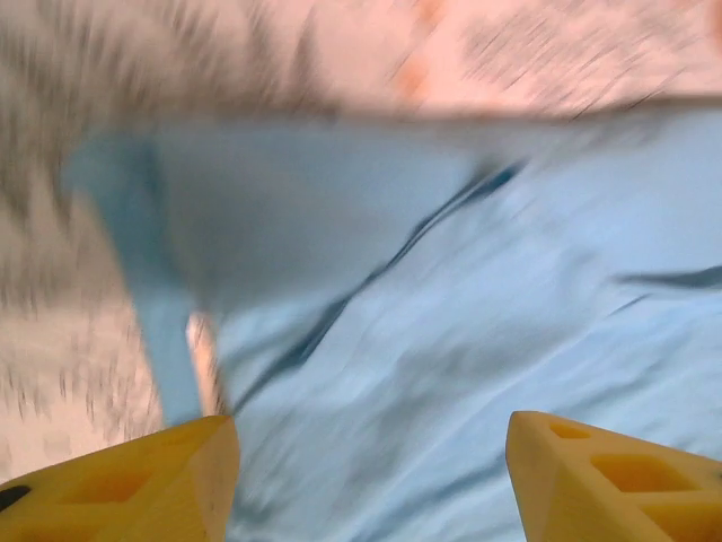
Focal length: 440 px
From where this photo was taken, how far away is the spot at (389,154)? (Unit: centimeters) Tell me briefly. Approximately 19.1 cm.
From this vantage point, how far off is the spot at (693,278)? (Unit: centimeters) Tell me briefly. Roughly 23.8 cm from the viewpoint.
Is the spot at (494,159) farther from the camera than the spot at (108,351)? (Y/N) Y.
From the camera, how far is the spot at (79,488)? (Unit: centimeters) Answer in a sentence. The camera is 6.6 cm from the spot at (79,488).
I need to know: is the spot at (175,23) nearer the camera than the spot at (543,524) is? (Y/N) N.
Distance, the spot at (175,23) to the spot at (543,524)? (Unit: centimeters) Answer in a sentence. They're about 19.7 cm apart.
